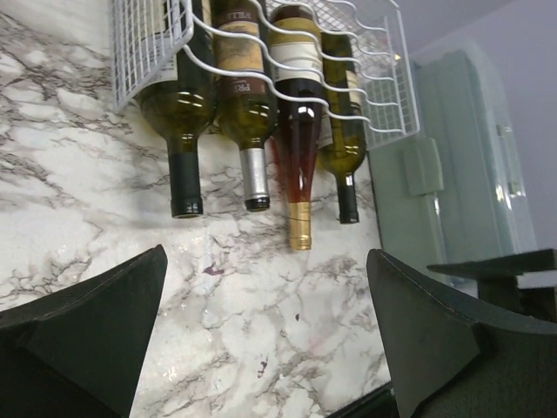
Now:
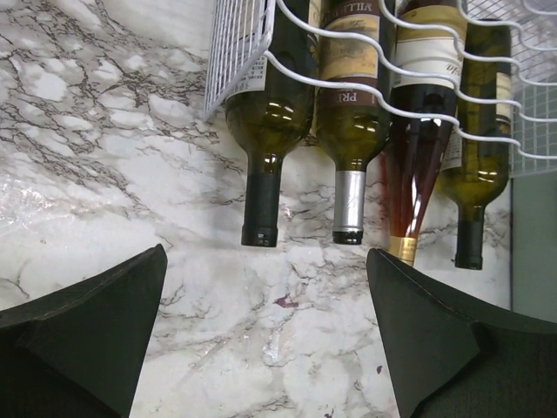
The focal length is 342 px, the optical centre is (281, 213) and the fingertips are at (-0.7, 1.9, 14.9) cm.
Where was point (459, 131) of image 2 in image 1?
[328, 113]
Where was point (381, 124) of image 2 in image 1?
[271, 109]
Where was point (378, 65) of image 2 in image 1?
[262, 62]
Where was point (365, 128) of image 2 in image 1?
[259, 113]
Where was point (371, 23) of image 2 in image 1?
[252, 28]
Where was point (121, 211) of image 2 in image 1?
[45, 201]
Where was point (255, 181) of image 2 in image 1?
[176, 160]
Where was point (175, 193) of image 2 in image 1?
[97, 181]
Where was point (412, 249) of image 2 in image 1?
[307, 211]
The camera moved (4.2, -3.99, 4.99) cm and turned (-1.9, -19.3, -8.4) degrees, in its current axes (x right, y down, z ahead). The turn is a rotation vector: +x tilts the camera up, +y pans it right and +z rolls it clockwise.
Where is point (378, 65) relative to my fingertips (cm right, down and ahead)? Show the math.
In image 1: (262, 62)
Lens distortion: small
With the camera's turn undone = (262, 62) rotated by (1.9, 19.3, 8.4) degrees = (405, 48)
Disparity in x = 405 - 378 = 27 px
Pixels from centre = 405 - 281 = 124 px
Depth = (focal length × move right - pixels from centre × move ahead) / disparity = (342 × 4.2 - 124 × 4.99) / 27 = (1436.4 - 618.76) / 27 = 817.64 / 27 = 30.3 cm
Right of the camera = (x - centre x) × depth / focal length = (378 - 281) × 30.3 / 342 = 8.6 cm
Down from the camera = (y - centre y) × depth / focal length = (65 - 213) × 30.3 / 342 = -13.1 cm
From the fingertips = (right, down, depth) - fingertips = (8.6, -13.1, 30.3) - (-0.7, 1.9, 14.9) = (9.3, -15.0, 15.4) cm
Between the fingers? no
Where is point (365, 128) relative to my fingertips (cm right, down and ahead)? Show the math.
In image 1: (259, 113)
Lens distortion: small
With the camera's turn undone = (259, 113) rotated by (1.9, 19.3, 8.4) degrees = (394, 102)
Disparity in x = 394 - 365 = 29 px
Pixels from centre = 394 - 281 = 113 px
Depth = (focal length × move right - pixels from centre × move ahead) / disparity = (342 × 4.2 - 113 × 4.99) / 29 = (1436.4 - 563.87) / 29 = 872.53 / 29 = 30.1 cm
Right of the camera = (x - centre x) × depth / focal length = (365 - 281) × 30.1 / 342 = 7.4 cm
Down from the camera = (y - centre y) × depth / focal length = (128 - 213) × 30.1 / 342 = -7.5 cm
From the fingertips = (right, down, depth) - fingertips = (7.4, -7.5, 30.1) - (-0.7, 1.9, 14.9) = (8.1, -9.4, 15.2) cm
Between the fingers? no
